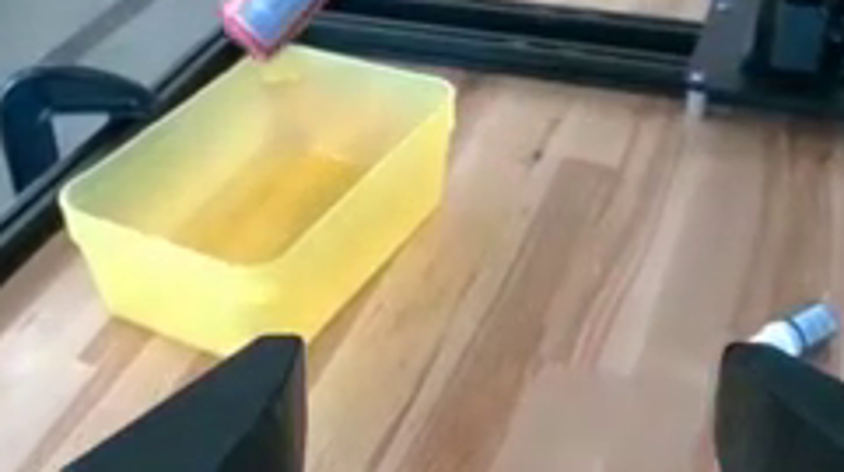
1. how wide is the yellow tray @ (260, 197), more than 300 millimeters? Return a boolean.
false
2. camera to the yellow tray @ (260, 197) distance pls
649 millimeters
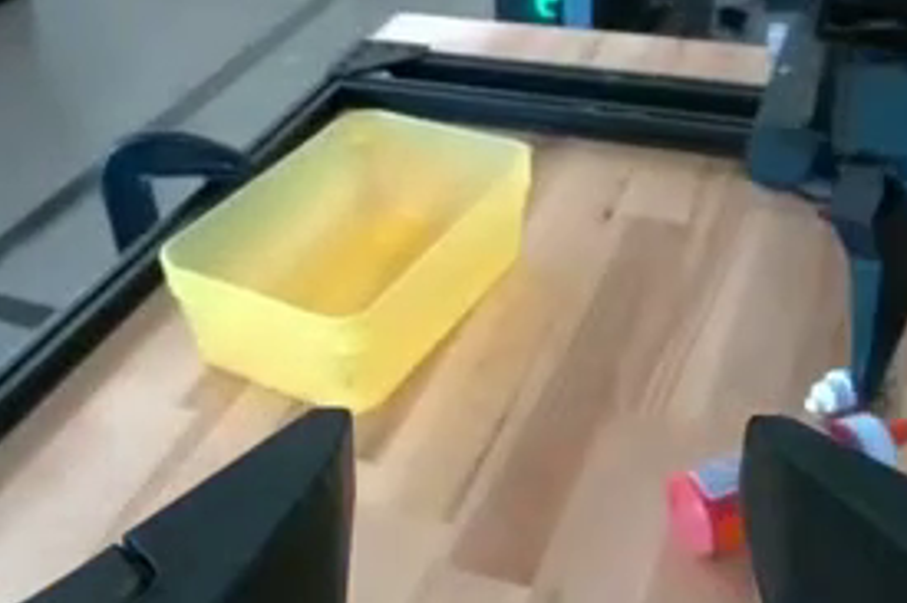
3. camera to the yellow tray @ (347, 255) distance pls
651 millimeters
